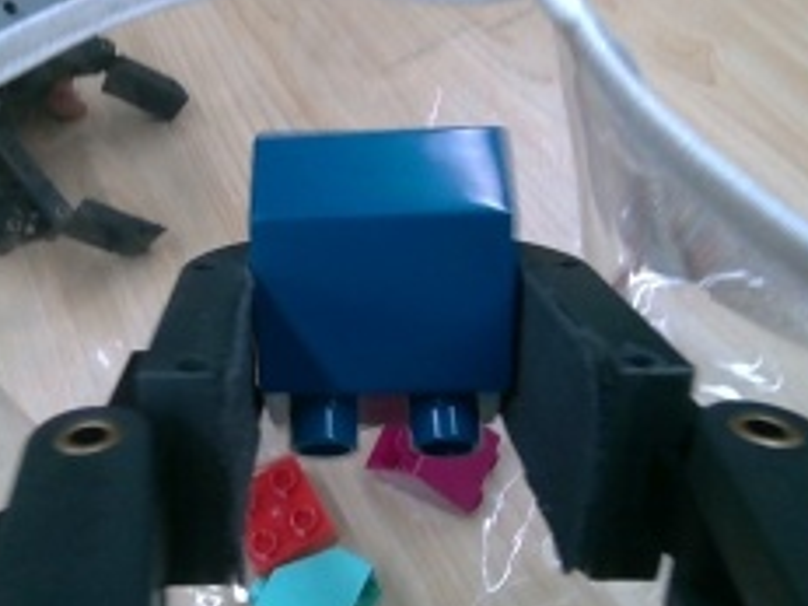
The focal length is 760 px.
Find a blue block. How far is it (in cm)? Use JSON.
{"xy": [383, 222], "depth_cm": 9.1}
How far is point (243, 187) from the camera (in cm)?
37.2
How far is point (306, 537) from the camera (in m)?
0.266
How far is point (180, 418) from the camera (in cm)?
7.2
